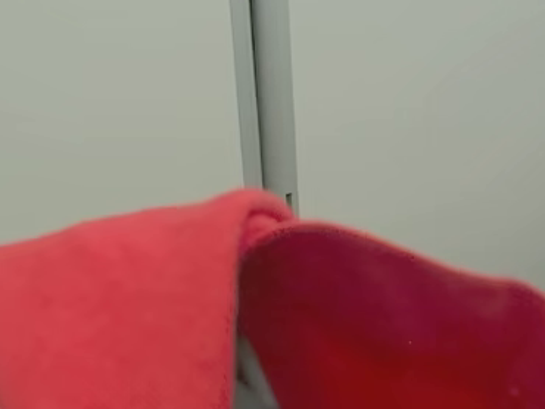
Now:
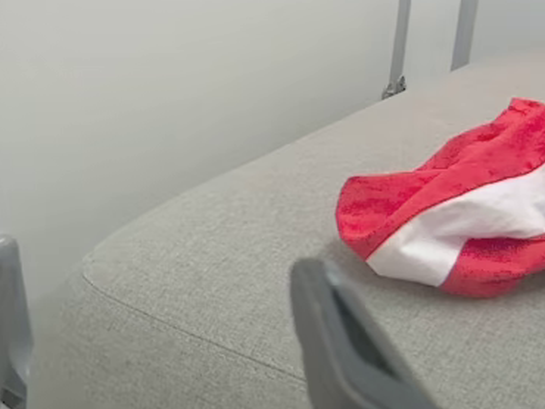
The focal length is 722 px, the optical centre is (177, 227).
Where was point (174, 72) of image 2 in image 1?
[467, 247]
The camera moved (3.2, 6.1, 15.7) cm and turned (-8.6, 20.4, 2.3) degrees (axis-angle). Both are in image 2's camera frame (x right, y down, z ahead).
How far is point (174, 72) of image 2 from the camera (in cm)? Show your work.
Match in image 1: (467, 247)
Lens distortion: small
Corrected for the turn = (467, 247) rotated by (8.6, -20.4, -2.3) degrees = (195, 134)
Parallax in y = 134 - 72 = 62 px
Pixels from centre = 134 - 227 = -93 px
Depth = (focal length * move down - pixels from centre * move ahead) / parallax = (722 * 6.1 - (-93) * 15.7) / 62 = (4404.2 - (-1460.1)) / 62 = 5864.3 / 62 = 94.6 cm
